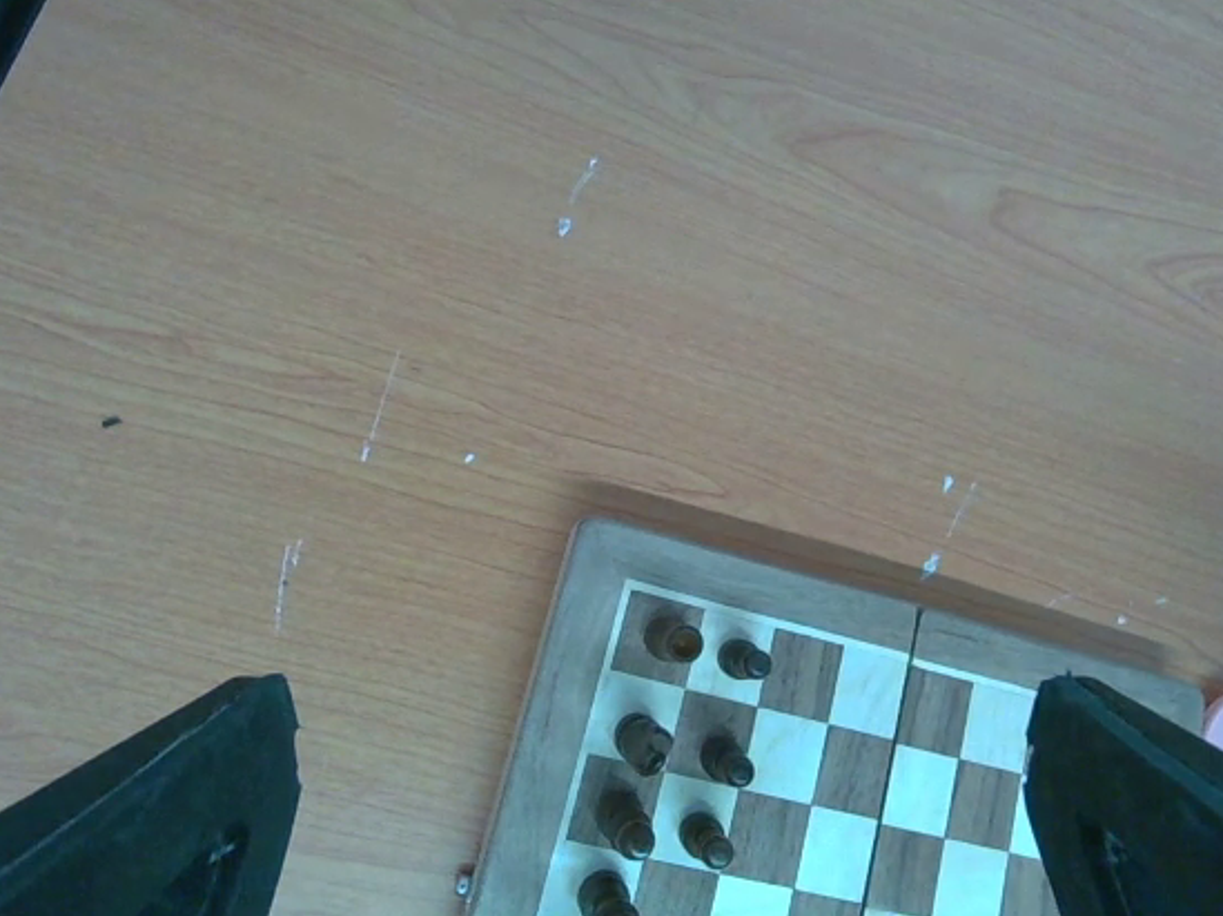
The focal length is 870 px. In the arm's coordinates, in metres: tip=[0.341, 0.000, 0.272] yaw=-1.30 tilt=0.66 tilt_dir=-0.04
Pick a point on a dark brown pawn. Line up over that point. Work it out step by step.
Dark brown pawn: at (702, 836)
Spot straight below the gripper: (513, 628)
Gap right in the image ~ 0.067 m
Gap up in the image ~ -0.072 m
Image right, in the arm's axes = (cos(yaw), sin(yaw)) = (cos(-1.30), sin(-1.30)) = (0.267, -0.964)
Image up, in the arm's axes = (-sin(yaw), cos(yaw)) = (0.964, 0.267)
Move = gap right * image right + gap up * image up = 0.067 * (0.267, -0.964) + (-0.072) * (0.964, 0.267) = (-0.052, -0.084) m
New position = tip + move = (0.341, 0.000) + (-0.052, -0.084) = (0.289, -0.084) m
Distance to move = sqrt((-0.052)**2 + (-0.084)**2) = 0.099 m
Already lined up (within 0.02 m)? 0.099 >= 0.02, so no
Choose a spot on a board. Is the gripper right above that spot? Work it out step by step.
Board: at (881, 834)
Spot straight below the gripper: (513, 628)
Gap right in the image ~ 0.141 m
Gap up in the image ~ -0.078 m
Image right, in the arm's axes = (cos(yaw), sin(yaw)) = (cos(-1.30), sin(-1.30)) = (0.267, -0.964)
Image up, in the arm's axes = (-sin(yaw), cos(yaw)) = (0.964, 0.267)
Move = gap right * image right + gap up * image up = 0.141 * (0.267, -0.964) + (-0.078) * (0.964, 0.267) = (-0.038, -0.157) m
New position = tip + move = (0.341, 0.000) + (-0.038, -0.157) = (0.303, -0.157) m
Distance to move = sqrt((-0.038)**2 + (-0.157)**2) = 0.162 m
Lined up (within 0.02 m)? 0.162 >= 0.02, so no
